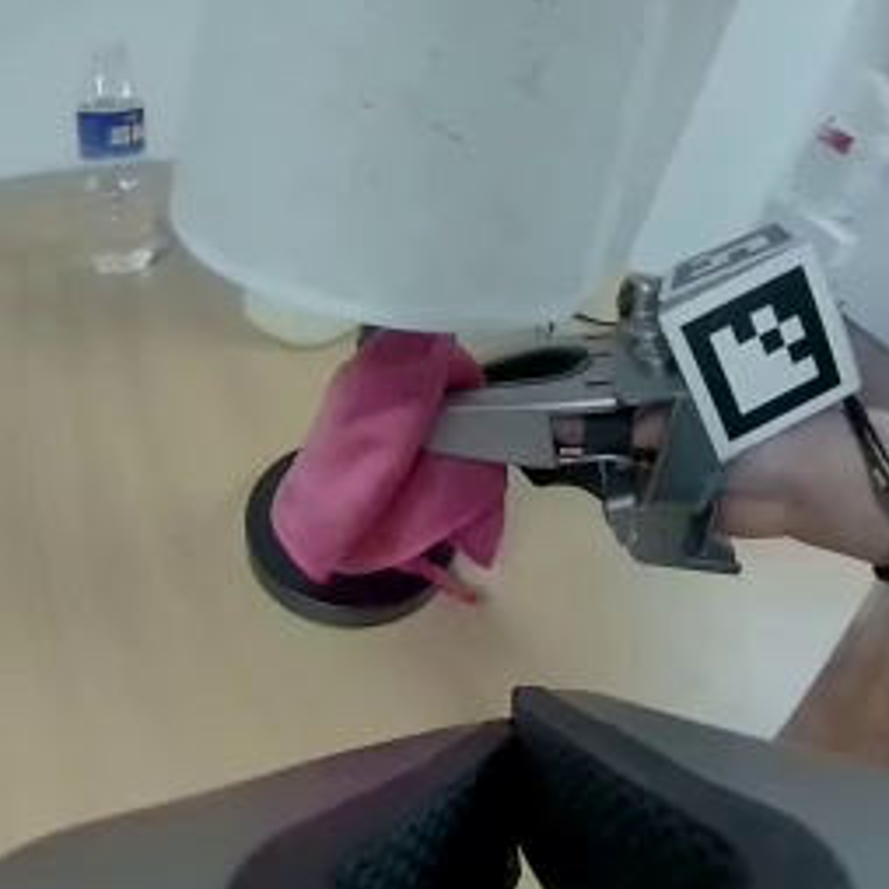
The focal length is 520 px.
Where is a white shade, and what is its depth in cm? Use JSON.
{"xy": [439, 5], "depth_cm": 9.1}
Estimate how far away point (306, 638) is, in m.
0.268
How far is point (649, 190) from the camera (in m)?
1.107
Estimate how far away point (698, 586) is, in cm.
37.2
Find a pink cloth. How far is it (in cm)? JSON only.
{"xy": [369, 498], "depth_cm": 23.0}
